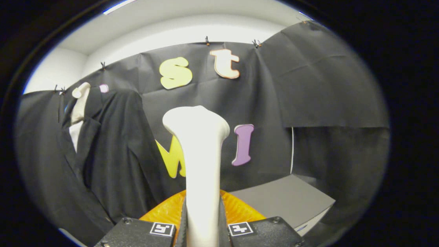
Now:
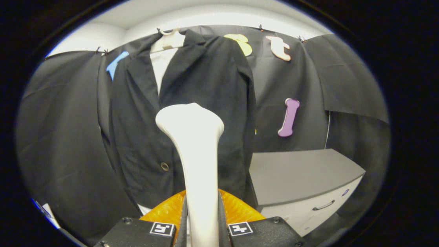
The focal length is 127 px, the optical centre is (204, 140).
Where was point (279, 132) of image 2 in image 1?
[234, 162]
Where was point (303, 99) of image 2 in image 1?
[257, 120]
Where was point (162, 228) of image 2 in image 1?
on the gripper
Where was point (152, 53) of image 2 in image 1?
[72, 125]
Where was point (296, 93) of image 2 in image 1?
[248, 115]
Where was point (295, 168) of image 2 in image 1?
hidden
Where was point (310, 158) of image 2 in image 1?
[258, 199]
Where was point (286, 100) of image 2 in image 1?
[236, 128]
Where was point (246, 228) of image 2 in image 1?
on the gripper
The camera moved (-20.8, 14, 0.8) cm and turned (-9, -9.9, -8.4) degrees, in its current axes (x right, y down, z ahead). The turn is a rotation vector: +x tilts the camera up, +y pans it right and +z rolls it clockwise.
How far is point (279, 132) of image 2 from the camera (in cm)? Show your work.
Same point in image 1: (234, 162)
Lens distortion: too large to triangulate
Estimated depth ~ 74.9 cm
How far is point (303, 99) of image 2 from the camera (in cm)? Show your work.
Same point in image 1: (257, 120)
Lens distortion: too large to triangulate
Estimated depth ~ 64.1 cm
